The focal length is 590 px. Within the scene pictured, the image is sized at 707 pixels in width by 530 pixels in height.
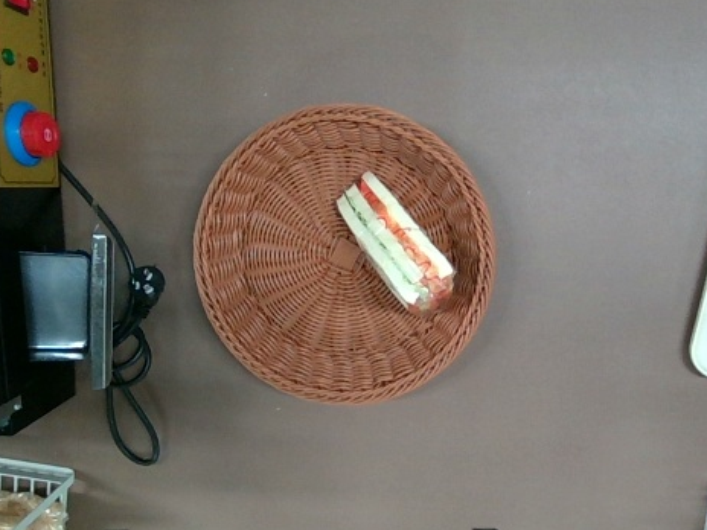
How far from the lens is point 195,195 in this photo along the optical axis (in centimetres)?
63.5

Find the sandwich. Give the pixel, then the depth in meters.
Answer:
(396, 242), 0.531 meters

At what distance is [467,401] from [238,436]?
26.0 centimetres

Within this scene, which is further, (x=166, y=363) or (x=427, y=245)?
(x=166, y=363)

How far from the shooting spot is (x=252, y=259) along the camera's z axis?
0.617 metres

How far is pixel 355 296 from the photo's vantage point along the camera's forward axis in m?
0.617

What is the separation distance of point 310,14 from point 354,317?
1.009 feet

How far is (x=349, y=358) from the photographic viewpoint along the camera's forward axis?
0.617 meters

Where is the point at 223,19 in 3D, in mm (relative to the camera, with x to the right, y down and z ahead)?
(-129, -245, 612)

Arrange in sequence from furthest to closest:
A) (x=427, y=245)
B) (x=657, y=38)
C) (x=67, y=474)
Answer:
(x=67, y=474) > (x=657, y=38) > (x=427, y=245)

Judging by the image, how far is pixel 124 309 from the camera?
0.653 meters

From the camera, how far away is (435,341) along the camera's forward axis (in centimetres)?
58.9

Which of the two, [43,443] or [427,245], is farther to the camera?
[43,443]

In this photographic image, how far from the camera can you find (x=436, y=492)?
0.655 meters

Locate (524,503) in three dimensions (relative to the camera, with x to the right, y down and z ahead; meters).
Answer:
(0.195, 0.272, 0.647)

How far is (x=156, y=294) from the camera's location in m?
0.627

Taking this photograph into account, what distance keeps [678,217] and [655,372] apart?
0.168 metres

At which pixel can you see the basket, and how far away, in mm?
(258, 277), 620 mm

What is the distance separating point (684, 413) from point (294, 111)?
1.708ft
